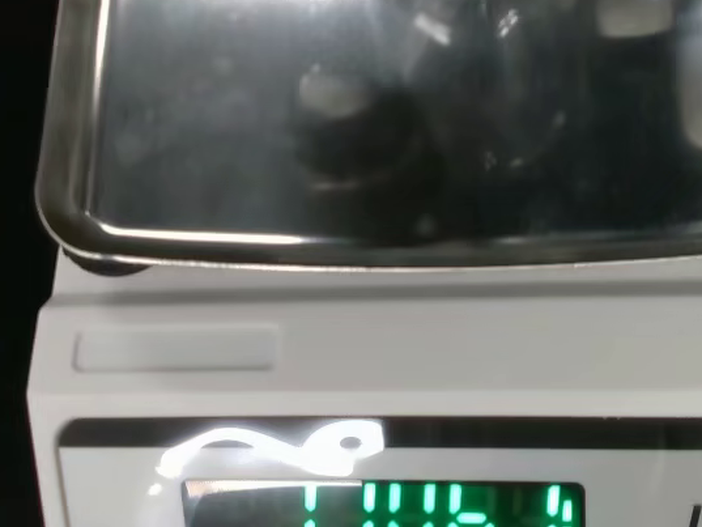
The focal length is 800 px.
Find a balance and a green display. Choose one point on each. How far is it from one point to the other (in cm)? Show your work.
Balance: pixel (437, 195), depth ≈ 14.1 cm
Green display: pixel (230, 514), depth ≈ 15.7 cm
Gap in the image plane ≈ 7.3 cm
Depth gap = 15.7 - 14.1 = 1.6 cm
Straight-line distance = √(gap in the image plane² + depth gap²) = √(7.3² + 1.6²) = 7.5 cm
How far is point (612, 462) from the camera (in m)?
0.147
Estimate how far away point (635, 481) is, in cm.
14.7
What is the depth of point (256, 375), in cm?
15.4
